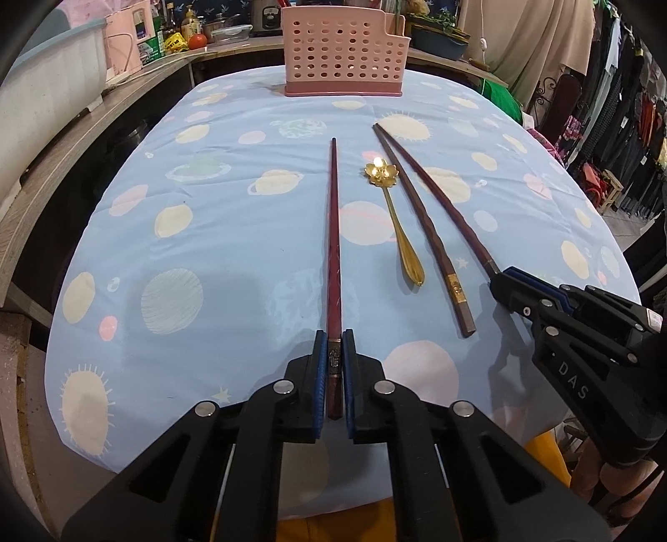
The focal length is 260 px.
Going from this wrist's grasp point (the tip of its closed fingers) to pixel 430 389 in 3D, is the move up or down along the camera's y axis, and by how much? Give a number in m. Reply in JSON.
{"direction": "down", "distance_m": 0.028}

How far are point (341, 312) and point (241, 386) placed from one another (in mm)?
67

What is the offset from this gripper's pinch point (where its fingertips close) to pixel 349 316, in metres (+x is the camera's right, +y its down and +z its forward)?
(0.009, -0.010, 0.008)

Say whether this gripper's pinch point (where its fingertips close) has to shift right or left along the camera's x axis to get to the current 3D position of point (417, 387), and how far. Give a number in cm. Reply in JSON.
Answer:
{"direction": "right", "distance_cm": 4.4}

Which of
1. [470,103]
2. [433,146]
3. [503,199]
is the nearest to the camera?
[503,199]

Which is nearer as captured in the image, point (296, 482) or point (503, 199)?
point (296, 482)

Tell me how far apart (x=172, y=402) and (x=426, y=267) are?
0.565 feet

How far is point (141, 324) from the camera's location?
125 millimetres

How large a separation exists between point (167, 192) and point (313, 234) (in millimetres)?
146

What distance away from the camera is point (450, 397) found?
0.12 metres

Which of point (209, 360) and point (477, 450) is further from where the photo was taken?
point (209, 360)

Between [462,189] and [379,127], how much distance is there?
0.12 meters

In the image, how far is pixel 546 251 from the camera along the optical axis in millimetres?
175

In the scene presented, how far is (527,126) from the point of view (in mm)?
813

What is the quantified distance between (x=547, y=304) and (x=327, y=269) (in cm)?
13.1

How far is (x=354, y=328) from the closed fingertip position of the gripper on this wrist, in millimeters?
12

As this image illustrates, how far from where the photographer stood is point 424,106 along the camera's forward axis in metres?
0.31

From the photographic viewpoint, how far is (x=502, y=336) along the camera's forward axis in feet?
0.44

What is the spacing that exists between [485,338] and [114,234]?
29.4 cm

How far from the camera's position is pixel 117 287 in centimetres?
13.7

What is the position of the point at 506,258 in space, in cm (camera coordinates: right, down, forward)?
(13.4, -0.9, 16.7)

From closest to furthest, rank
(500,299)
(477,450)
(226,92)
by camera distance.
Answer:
(477,450), (500,299), (226,92)

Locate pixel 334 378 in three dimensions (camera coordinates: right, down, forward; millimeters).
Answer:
(0, 51, 113)

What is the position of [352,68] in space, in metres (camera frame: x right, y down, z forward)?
(0.026, -0.289, 0.283)

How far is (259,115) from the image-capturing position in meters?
0.27

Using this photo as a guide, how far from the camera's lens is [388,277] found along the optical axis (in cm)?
15.3

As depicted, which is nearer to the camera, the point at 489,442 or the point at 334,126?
the point at 489,442
